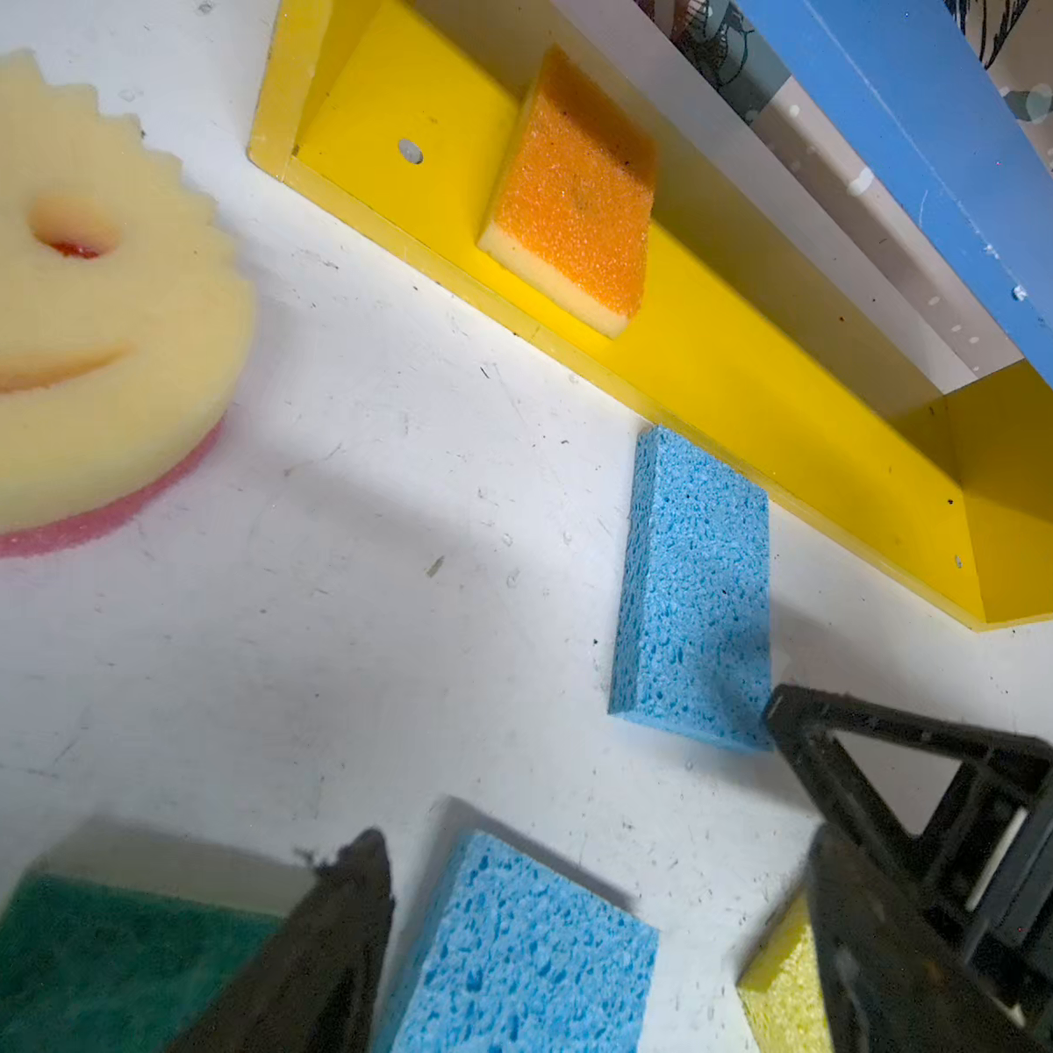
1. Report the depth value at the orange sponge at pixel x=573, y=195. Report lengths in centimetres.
About 24.9 cm from the camera.
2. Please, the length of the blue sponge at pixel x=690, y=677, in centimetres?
close to 11.8 cm
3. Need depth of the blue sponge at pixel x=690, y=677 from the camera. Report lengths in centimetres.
23.0 cm or so.
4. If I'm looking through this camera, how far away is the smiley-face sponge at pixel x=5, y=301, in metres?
I'd say 0.118 m.
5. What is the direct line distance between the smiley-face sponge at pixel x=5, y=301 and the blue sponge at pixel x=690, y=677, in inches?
It comes to 8.5 in.
